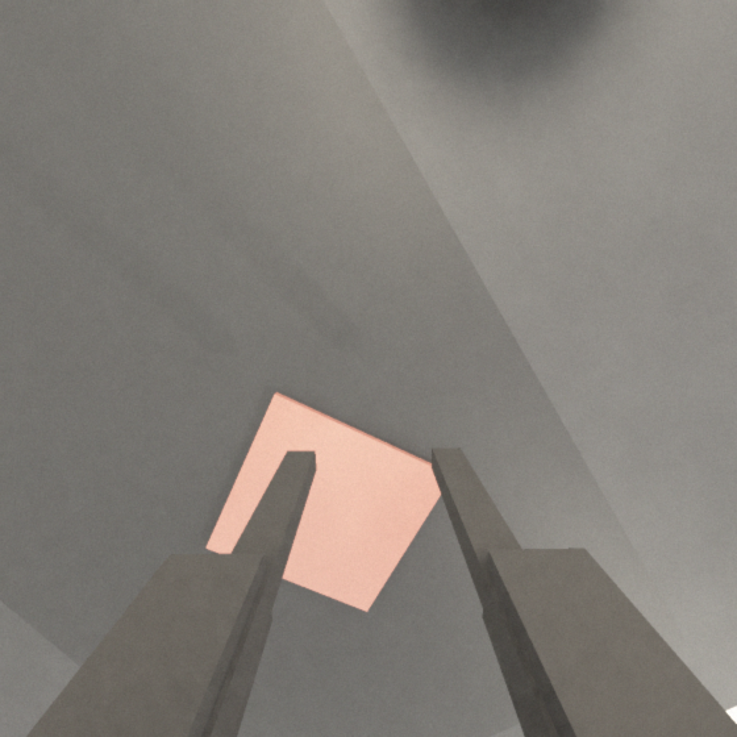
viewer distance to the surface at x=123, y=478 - 164 mm
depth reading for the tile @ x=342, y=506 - 163 mm
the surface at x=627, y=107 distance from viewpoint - 124 mm
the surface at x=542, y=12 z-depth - 117 mm
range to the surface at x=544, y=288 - 141 mm
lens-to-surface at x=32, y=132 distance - 126 mm
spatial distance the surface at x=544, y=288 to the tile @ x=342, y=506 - 156 mm
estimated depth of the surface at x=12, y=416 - 155 mm
